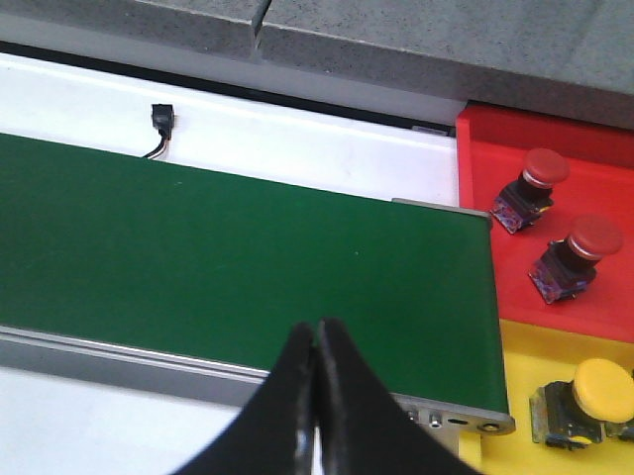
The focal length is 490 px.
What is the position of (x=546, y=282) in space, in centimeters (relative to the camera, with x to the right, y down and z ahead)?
(19.2, 4.7, 40.7)

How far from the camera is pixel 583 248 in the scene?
1.186 feet

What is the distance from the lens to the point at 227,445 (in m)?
0.067

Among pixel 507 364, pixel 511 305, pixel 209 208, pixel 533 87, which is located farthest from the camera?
pixel 533 87

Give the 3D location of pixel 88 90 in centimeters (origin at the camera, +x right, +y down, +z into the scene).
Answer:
(-23.9, -14.4, 52.1)

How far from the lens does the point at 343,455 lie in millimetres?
65

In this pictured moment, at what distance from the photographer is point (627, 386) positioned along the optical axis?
29.2 centimetres

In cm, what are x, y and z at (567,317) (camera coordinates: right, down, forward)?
(20.8, 7.5, 40.4)

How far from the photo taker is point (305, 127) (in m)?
0.522

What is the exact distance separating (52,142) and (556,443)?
0.420 meters

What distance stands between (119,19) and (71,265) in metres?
0.281

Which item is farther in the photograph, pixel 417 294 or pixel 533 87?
pixel 533 87

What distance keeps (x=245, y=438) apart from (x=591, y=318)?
0.417 m

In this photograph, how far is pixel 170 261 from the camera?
1.062 ft

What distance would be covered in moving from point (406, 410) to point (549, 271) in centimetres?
19.3

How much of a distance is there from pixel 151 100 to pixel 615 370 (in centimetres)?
47.5

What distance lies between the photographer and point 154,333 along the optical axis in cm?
29.3

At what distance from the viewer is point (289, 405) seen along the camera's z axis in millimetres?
77

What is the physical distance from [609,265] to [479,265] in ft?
0.578

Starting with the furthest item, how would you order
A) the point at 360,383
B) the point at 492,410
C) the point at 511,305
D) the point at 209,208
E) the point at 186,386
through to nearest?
the point at 511,305 → the point at 209,208 → the point at 186,386 → the point at 492,410 → the point at 360,383

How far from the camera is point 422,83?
19.04 inches

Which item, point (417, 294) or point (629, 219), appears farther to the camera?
point (629, 219)
